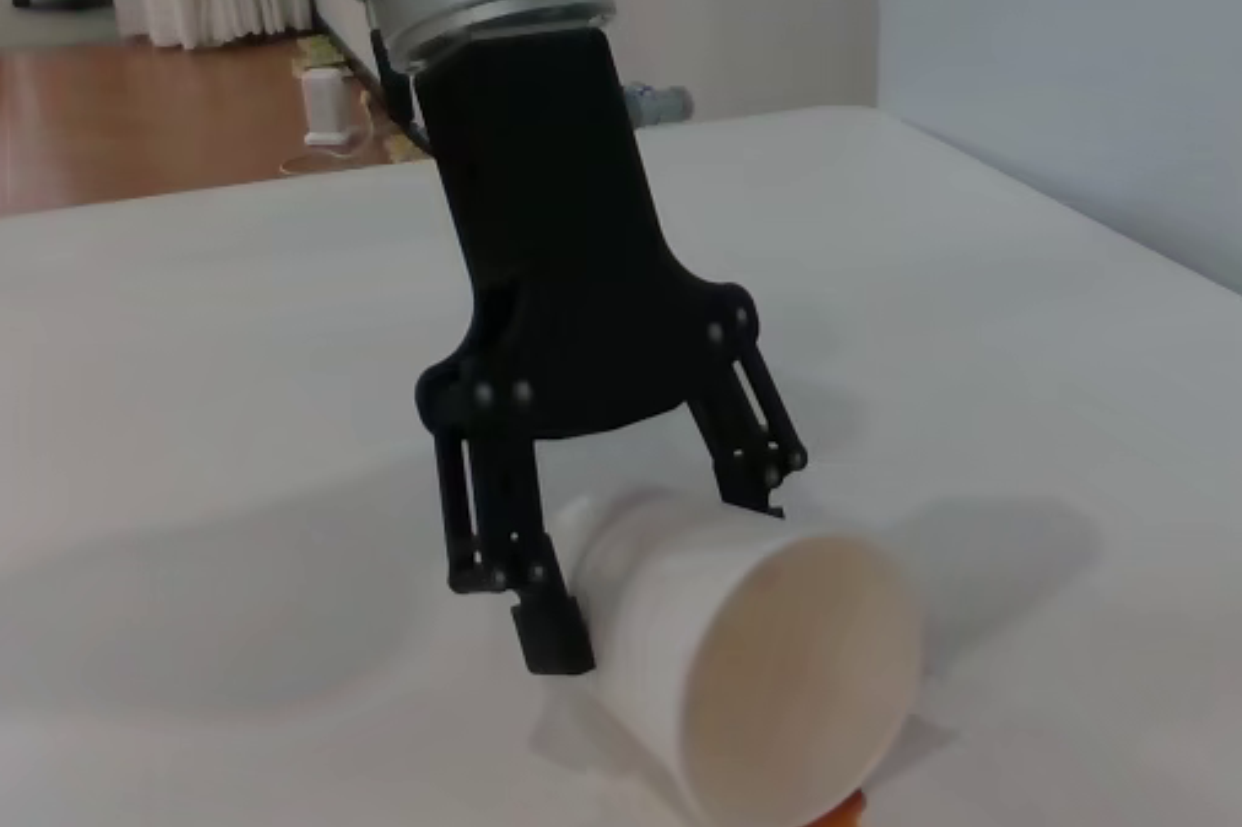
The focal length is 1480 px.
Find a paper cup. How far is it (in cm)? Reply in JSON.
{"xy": [789, 725], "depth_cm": 31.4}
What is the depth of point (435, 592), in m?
0.42
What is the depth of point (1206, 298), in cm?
58.9
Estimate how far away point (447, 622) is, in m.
0.41
